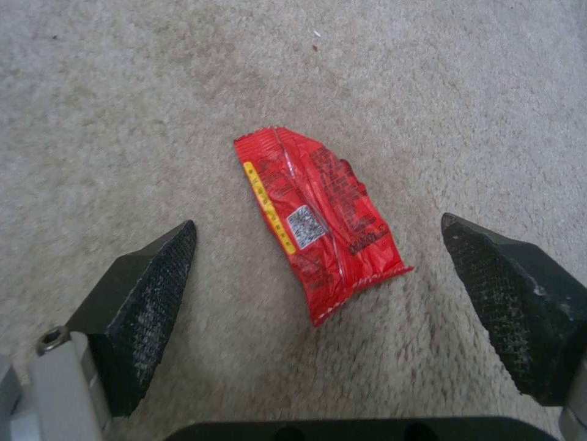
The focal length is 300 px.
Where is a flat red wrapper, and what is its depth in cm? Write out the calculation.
Pixel: (318, 223)
Edge pixels: (274, 234), (361, 183)
Span in pixels = sqrt((361 - 274)^2 + (234 - 183)^2) = 101 px
Actual span ≈ 5.1 cm
Depth = focal length * actual span / span in pixels = 300 * 5.1 / 101 = 15.1 cm
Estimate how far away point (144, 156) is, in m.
0.137
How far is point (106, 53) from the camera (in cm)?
14.6
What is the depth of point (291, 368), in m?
0.127
